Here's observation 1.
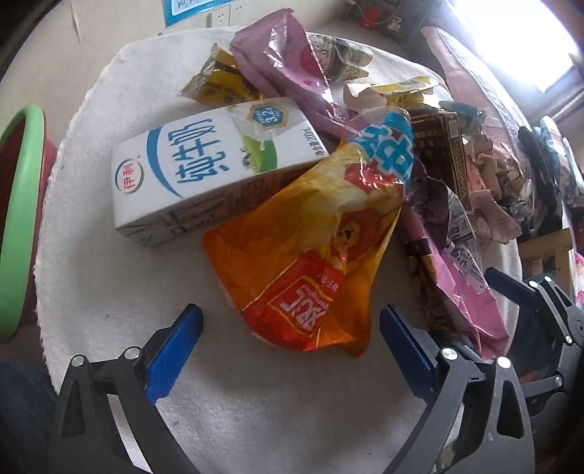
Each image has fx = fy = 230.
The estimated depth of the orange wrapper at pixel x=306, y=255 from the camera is 9.9 cm.
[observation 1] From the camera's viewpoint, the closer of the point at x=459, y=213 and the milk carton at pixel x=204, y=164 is the milk carton at pixel x=204, y=164.
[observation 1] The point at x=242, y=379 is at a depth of 10.6 cm.
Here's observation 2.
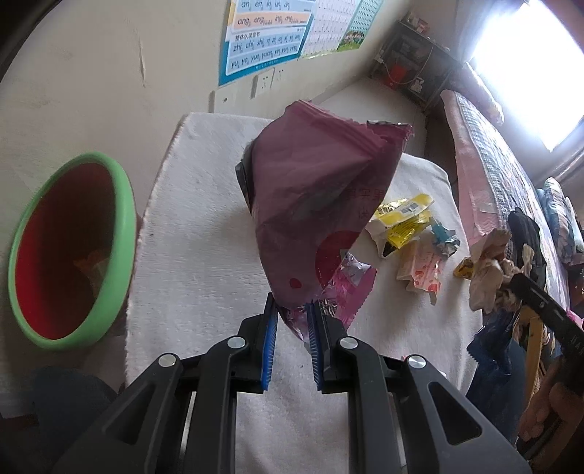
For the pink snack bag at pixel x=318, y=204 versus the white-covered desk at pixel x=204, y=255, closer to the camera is the pink snack bag.
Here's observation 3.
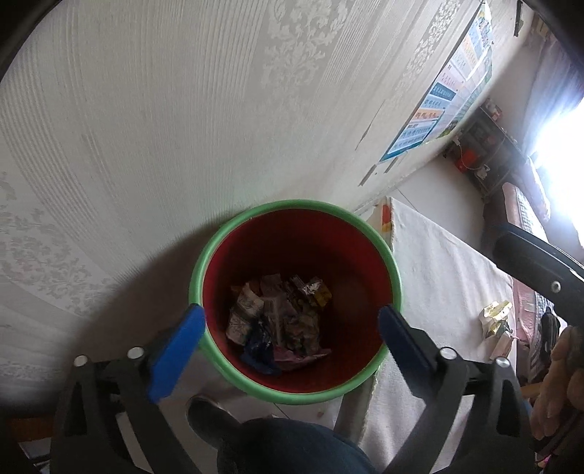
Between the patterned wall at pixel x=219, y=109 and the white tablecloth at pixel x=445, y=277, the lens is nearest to the patterned wall.
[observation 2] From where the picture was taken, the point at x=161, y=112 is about 32.8 cm away.
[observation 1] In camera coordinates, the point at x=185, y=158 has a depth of 8.9 cm.
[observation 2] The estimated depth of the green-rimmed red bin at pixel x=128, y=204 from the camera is 17.4 cm.
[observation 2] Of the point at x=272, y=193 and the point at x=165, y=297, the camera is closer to the point at x=272, y=193.
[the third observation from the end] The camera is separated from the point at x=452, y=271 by 11.6 cm.
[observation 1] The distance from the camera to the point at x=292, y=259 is 10.0 cm.
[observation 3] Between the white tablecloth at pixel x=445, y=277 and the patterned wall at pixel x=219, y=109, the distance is 42.6 cm.
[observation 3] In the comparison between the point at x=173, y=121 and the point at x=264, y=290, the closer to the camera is the point at x=173, y=121.
